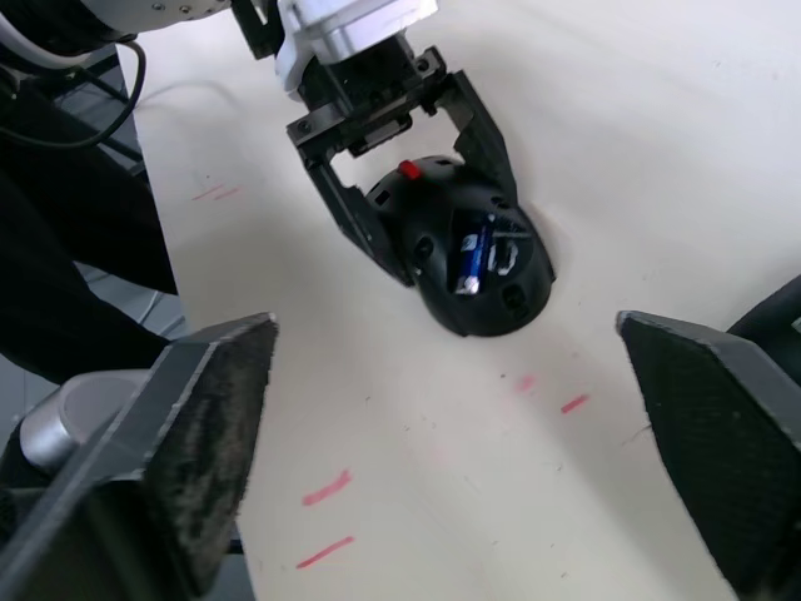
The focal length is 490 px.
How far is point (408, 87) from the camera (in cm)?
20.9
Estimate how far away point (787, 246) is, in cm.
18.7
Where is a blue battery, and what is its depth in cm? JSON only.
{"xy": [477, 241], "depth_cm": 20.1}
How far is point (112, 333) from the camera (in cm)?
79.4
